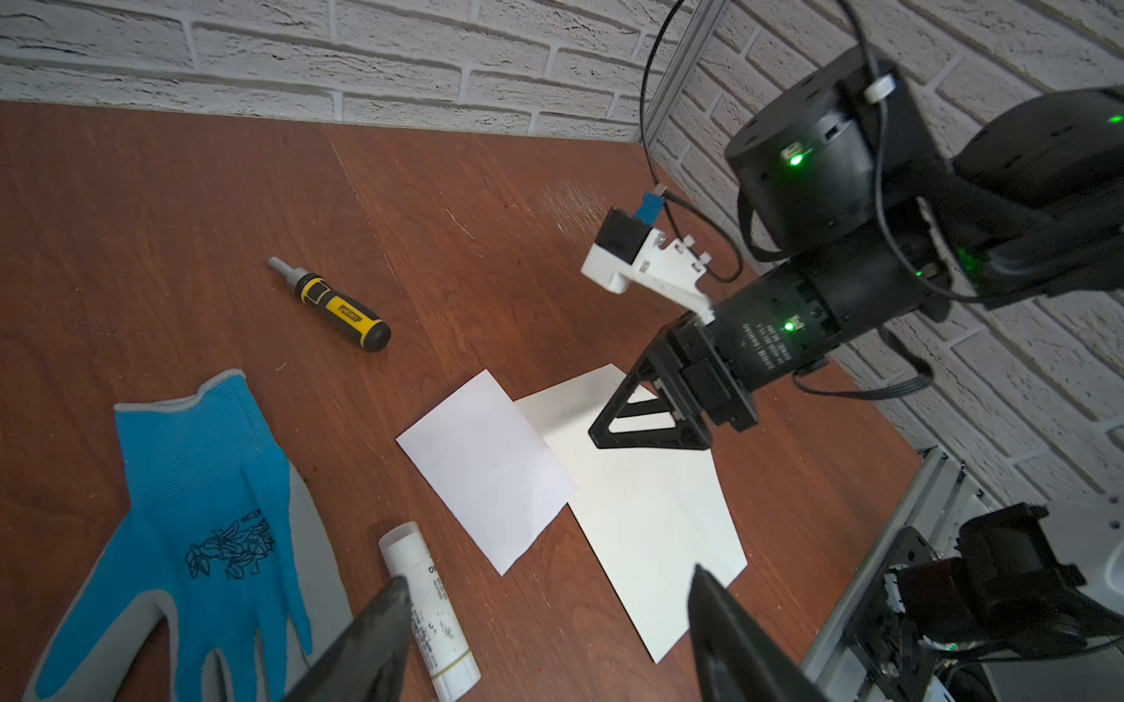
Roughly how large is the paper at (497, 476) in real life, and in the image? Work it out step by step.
Real span ≈ 12.4 cm
Edges: (440, 404), (541, 531)
Span in pixels = √((541 - 440)² + (531 - 404)²) = 162 px
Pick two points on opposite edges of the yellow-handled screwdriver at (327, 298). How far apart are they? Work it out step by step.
Real span ≈ 12.4 cm
Edges: (272, 256), (386, 344)
Span in pixels = √((386 - 272)² + (344 - 256)²) = 144 px
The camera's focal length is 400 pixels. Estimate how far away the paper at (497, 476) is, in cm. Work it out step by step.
Distance = focal length · real span / span in pixels = 400 · 12.4 / 162 = 30.6 cm
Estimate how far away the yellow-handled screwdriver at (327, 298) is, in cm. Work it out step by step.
Distance = focal length · real span / span in pixels = 400 · 12.4 / 144 = 34.4 cm
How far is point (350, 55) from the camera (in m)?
0.482
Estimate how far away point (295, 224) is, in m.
0.387
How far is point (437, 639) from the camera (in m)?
0.232
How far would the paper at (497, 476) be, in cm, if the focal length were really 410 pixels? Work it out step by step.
Distance = focal length · real span / span in pixels = 410 · 12.4 / 162 = 31.4 cm
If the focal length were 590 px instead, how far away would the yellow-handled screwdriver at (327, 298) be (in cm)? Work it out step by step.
Distance = focal length · real span / span in pixels = 590 · 12.4 / 144 = 50.8 cm
